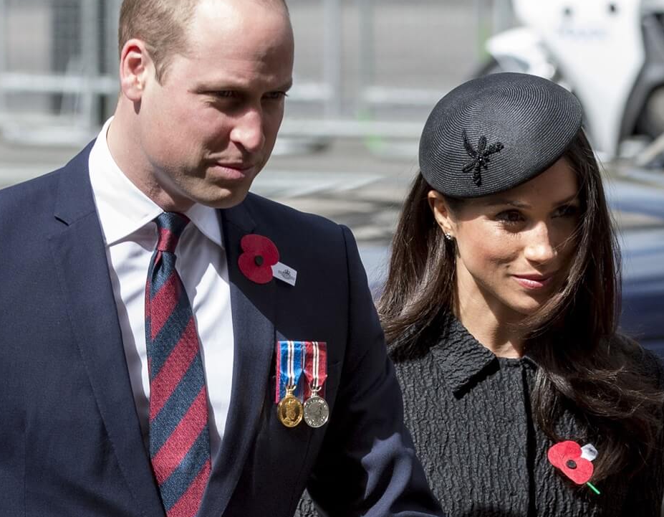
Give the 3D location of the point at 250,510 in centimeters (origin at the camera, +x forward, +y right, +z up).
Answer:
(436, -12, -37)

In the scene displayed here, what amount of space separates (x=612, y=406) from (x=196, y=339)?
1582 mm

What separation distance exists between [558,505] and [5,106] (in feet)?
57.1

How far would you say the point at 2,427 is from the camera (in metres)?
4.10

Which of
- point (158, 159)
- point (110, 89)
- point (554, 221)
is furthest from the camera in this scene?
point (110, 89)

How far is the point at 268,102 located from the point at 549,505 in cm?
170

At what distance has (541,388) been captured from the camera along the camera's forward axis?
228 inches

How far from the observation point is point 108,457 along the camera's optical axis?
13.5ft

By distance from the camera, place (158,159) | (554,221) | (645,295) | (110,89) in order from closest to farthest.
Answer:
(158,159), (554,221), (645,295), (110,89)

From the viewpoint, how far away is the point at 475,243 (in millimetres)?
5749

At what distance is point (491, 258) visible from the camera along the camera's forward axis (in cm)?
570

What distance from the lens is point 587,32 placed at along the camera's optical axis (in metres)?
18.4

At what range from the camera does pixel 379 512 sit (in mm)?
4609

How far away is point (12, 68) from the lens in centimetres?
2254

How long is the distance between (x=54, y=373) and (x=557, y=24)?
14.8 m

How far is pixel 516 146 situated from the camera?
18.1ft

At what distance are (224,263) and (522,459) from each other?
1370 mm

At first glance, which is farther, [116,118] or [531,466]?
[531,466]

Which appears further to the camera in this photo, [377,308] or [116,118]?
[377,308]

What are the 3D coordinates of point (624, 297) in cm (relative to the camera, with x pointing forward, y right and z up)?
(742, 74, -10)

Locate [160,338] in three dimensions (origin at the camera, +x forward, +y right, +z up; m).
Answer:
(4.24, -0.25, -0.12)

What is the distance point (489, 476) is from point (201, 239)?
1.35 metres

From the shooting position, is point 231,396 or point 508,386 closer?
point 231,396
